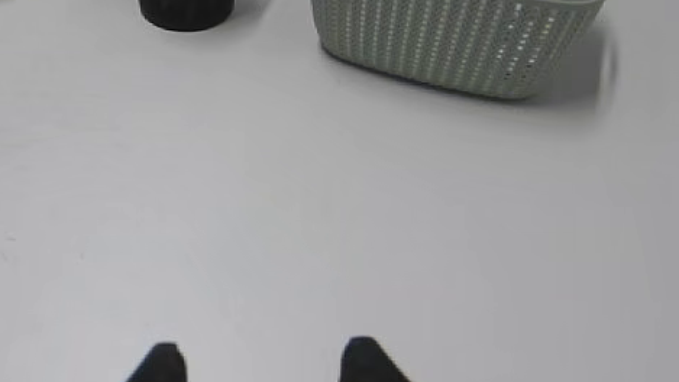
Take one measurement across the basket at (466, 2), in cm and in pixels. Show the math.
Real span ≈ 18.3 cm
Edges: (313, 15), (595, 15)
Apparent span = 595 − 313 = 282 px
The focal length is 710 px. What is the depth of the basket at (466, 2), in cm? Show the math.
Depth = focal length × real span / apparent span = 710 × 18.3 / 282 = 46.1 cm
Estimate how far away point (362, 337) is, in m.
0.375
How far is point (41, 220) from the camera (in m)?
0.423
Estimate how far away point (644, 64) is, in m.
0.537
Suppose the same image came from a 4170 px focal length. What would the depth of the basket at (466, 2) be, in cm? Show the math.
Depth = focal length × real span / apparent span = 4170 × 18.3 / 282 = 270.6 cm
